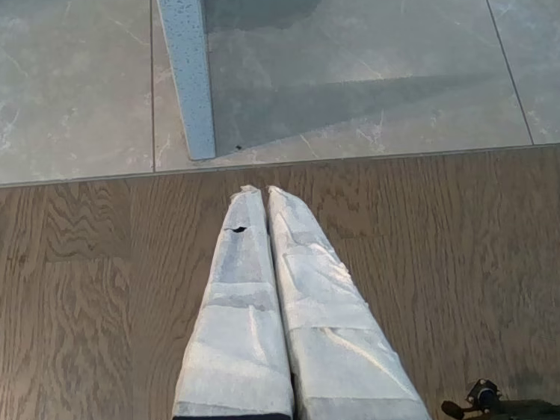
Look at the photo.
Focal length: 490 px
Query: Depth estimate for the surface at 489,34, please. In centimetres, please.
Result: About 92.7 centimetres.
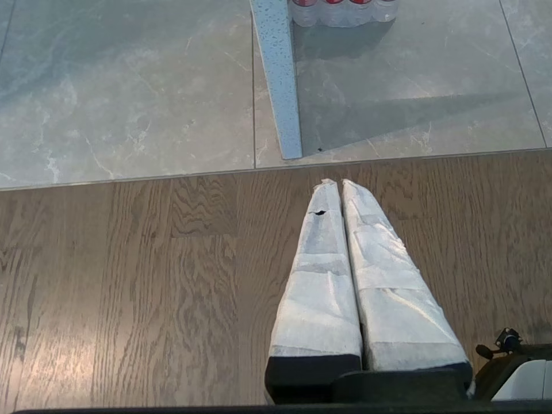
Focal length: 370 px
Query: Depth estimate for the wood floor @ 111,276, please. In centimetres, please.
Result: About 74.3 centimetres.
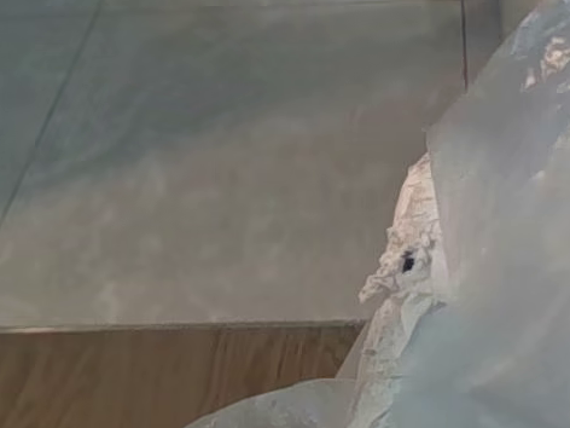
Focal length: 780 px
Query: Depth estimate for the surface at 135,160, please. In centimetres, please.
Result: About 112.5 centimetres.
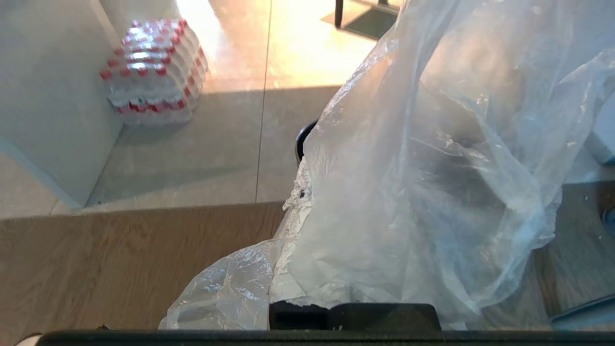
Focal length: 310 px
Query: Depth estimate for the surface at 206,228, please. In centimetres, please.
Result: About 86.7 centimetres.
